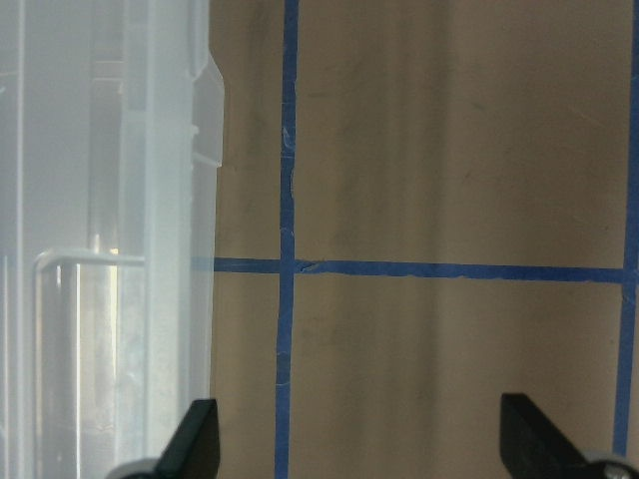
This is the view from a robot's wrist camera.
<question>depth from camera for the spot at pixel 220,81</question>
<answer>About 32.2 centimetres from the camera.</answer>
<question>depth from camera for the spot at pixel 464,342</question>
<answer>Close to 32.5 centimetres.</answer>
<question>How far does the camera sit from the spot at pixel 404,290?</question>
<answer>It's 32.5 centimetres away.</answer>
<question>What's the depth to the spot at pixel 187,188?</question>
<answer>The spot at pixel 187,188 sits about 17.1 centimetres away.</answer>
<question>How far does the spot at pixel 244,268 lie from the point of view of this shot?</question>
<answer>I'd estimate 32.9 centimetres.</answer>
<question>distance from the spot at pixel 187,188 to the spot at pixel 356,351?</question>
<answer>roughly 20.0 centimetres</answer>
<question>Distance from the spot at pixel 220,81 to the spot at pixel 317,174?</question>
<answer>Somewhere around 9.3 centimetres.</answer>
